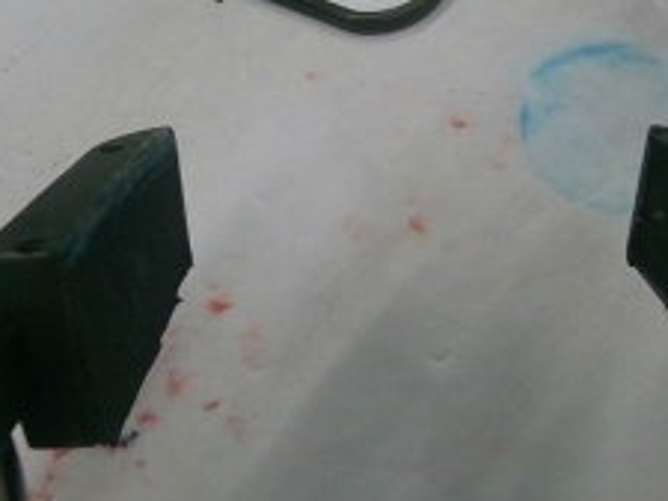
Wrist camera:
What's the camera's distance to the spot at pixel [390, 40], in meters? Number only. 0.165
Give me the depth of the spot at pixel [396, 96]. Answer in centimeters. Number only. 15.6
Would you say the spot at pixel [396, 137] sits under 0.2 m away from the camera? yes
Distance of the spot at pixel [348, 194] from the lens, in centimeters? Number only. 14.5
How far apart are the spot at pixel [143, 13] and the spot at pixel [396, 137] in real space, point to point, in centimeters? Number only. 9.0
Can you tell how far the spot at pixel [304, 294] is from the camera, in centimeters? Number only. 13.5
